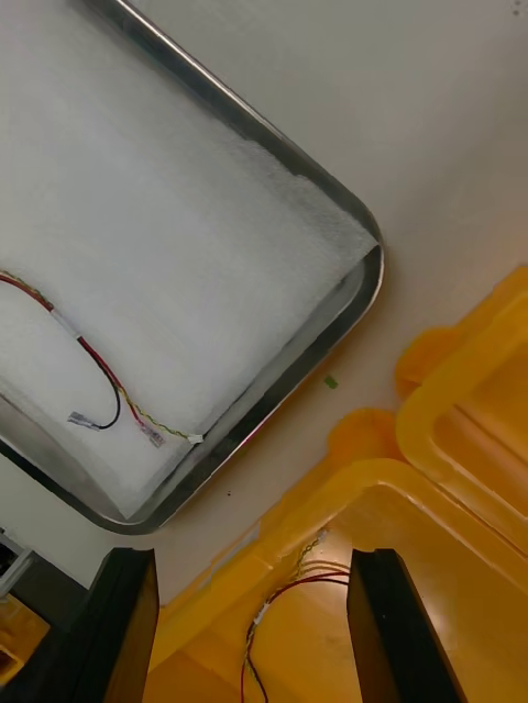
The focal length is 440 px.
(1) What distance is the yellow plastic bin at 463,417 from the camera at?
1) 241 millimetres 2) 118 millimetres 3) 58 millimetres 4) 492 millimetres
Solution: 1
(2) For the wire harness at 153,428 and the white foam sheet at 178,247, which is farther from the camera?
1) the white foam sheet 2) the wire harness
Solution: 2
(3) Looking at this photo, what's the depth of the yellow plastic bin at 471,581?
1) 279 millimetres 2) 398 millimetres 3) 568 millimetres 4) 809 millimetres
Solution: 1
